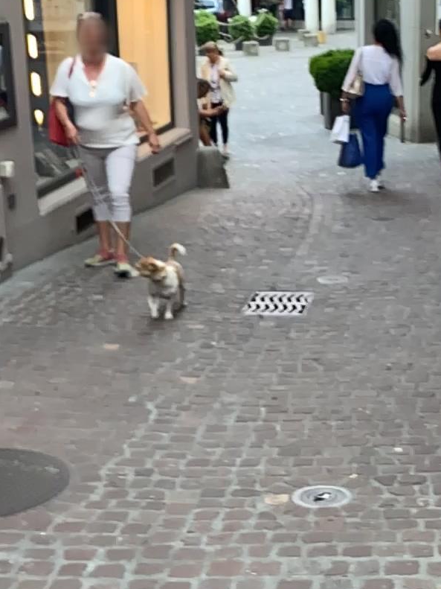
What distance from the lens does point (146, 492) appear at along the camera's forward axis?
4.17m

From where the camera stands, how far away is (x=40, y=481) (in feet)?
14.1

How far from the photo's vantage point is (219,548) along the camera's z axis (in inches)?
144

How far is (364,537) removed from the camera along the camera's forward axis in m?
3.67
